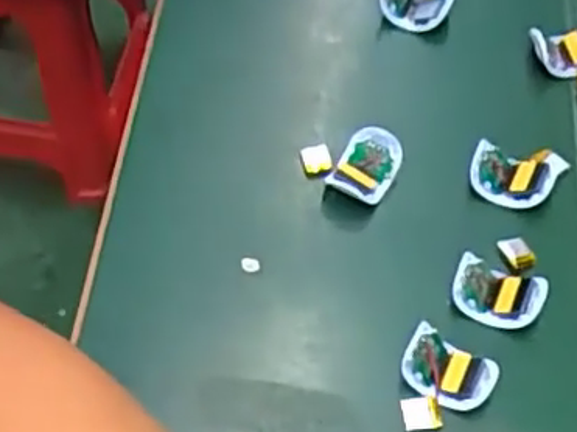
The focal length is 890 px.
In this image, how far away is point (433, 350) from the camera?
436 millimetres

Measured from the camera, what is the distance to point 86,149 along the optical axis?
4.258ft

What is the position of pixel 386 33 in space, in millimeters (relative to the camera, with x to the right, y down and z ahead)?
(58, -111, 568)

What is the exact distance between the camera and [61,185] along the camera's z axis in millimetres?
1363

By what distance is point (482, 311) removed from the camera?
45.7 cm

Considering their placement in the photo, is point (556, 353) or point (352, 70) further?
point (352, 70)

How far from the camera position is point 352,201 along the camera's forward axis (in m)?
0.495

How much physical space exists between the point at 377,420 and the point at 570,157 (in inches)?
7.66

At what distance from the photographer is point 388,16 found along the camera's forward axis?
56.9cm

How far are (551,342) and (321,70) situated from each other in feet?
0.671

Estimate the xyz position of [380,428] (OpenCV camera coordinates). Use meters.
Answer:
(0.043, 0.100, 0.420)

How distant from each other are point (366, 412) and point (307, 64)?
0.736 ft

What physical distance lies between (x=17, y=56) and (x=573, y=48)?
45.39 inches

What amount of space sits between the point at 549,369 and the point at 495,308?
0.039m

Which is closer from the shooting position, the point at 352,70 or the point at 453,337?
the point at 453,337

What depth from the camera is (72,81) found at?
118.7cm

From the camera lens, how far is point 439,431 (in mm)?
422

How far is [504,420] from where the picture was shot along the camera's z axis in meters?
0.429

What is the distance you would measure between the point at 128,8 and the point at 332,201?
41.98 inches

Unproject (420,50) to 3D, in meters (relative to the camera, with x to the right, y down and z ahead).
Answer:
(0.079, -0.100, 0.568)
